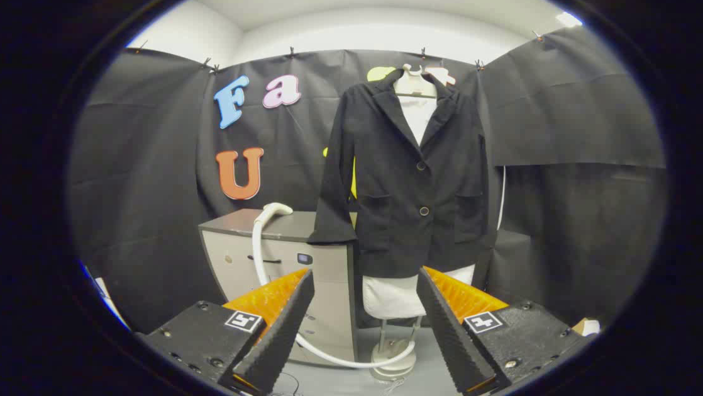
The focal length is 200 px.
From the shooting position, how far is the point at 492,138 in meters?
0.826

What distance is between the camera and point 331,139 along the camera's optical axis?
55.0 cm

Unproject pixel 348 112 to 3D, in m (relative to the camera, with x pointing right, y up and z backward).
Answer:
(-0.014, 0.277, -0.527)

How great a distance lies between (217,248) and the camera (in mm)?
562

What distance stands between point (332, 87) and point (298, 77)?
0.729ft

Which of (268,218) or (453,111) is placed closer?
(453,111)

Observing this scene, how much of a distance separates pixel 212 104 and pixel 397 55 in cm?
118.2

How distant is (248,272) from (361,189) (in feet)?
1.592

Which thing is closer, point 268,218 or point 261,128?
point 268,218

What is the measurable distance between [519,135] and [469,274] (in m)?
0.707

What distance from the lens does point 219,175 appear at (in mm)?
983

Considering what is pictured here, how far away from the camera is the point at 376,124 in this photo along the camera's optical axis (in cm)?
49.5

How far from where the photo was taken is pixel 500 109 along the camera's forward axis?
71.1 cm

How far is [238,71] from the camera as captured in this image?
2.914 feet

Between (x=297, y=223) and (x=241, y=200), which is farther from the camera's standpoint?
(x=241, y=200)

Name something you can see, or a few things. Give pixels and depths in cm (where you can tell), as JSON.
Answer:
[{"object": "grey floor", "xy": [426, 372]}, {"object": "white mannequin torso", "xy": [392, 295], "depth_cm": 48.8}, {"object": "grey cabinet", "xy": [288, 259], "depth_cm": 53.0}]

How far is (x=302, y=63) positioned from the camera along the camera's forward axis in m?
0.876

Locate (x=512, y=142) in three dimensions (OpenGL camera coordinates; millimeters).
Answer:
(729, 287, -670)
